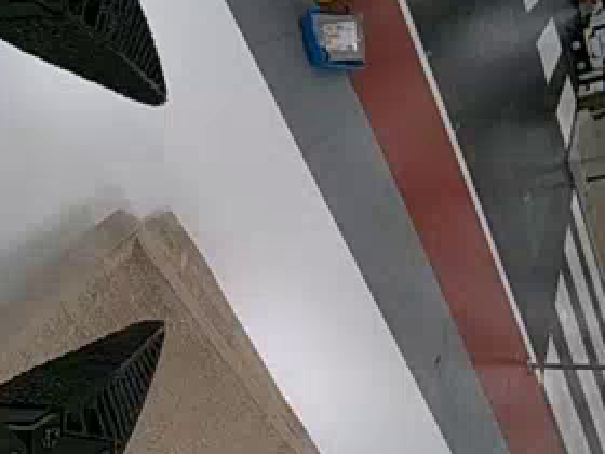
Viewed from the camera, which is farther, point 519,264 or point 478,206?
point 519,264

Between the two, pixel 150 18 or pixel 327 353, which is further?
pixel 327 353

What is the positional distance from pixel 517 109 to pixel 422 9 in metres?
1.88

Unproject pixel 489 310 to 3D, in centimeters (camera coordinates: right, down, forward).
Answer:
(120.5, 53.6, 292.6)

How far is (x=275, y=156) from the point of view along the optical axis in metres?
0.43

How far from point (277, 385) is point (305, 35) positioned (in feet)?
5.55

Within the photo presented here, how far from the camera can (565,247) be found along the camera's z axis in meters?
4.75

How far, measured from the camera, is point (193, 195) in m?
0.36

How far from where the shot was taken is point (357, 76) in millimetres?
2134

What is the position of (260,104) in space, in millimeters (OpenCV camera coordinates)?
(-37, -111, 426)

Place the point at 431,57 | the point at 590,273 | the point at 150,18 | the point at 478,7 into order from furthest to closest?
the point at 590,273 > the point at 478,7 > the point at 431,57 > the point at 150,18

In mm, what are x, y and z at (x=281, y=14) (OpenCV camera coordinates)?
(-76, -818, 1782)

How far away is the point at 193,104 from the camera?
37.0cm

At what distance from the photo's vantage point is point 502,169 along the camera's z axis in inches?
138.85

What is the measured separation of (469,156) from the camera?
3.05m

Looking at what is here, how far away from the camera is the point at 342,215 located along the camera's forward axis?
1879 mm

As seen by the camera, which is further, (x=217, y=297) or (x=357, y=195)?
(x=357, y=195)

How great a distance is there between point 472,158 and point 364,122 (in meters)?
1.30

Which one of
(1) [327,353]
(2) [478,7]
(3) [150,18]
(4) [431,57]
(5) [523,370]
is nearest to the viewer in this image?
(3) [150,18]

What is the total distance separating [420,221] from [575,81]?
673.8 cm

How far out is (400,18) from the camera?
101.94 inches

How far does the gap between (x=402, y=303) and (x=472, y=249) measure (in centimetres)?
95.6

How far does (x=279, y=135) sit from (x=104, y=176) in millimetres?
174
